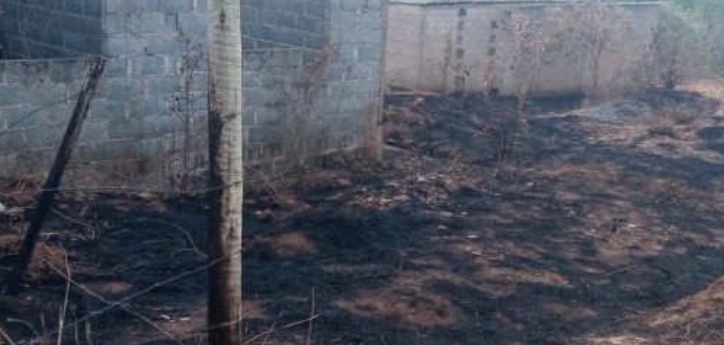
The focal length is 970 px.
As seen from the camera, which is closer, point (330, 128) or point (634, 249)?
point (634, 249)

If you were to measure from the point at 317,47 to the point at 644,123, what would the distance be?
644 centimetres

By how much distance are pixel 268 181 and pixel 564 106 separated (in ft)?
26.2

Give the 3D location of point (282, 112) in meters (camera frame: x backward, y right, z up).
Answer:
(-10.17, -0.81, 0.61)

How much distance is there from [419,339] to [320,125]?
4.88 m

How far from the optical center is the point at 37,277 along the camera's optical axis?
6362 mm

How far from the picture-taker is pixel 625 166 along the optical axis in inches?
467

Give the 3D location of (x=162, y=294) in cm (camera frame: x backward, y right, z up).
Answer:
(-651, -130, -80)

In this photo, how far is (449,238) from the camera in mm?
8438

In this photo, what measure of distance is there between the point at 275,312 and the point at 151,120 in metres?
3.56

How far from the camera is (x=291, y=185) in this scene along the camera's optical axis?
9.87m

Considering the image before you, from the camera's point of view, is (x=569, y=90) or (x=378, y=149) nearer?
(x=378, y=149)

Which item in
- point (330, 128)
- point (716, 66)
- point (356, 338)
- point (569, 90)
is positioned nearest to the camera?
point (356, 338)

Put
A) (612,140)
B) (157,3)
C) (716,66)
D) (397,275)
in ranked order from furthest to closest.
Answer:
(716,66) → (612,140) → (157,3) → (397,275)

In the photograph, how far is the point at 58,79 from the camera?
28.1ft

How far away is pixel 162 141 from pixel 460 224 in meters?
2.90

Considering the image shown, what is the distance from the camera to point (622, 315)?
6765 millimetres

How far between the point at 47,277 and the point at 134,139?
2901 millimetres

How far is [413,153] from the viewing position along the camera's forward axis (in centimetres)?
1182

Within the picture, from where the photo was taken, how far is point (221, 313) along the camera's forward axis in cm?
442

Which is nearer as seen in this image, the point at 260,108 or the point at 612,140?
the point at 260,108

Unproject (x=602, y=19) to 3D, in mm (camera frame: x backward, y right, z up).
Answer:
(-17122, 4290, 2728)

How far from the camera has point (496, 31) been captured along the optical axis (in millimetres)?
16269
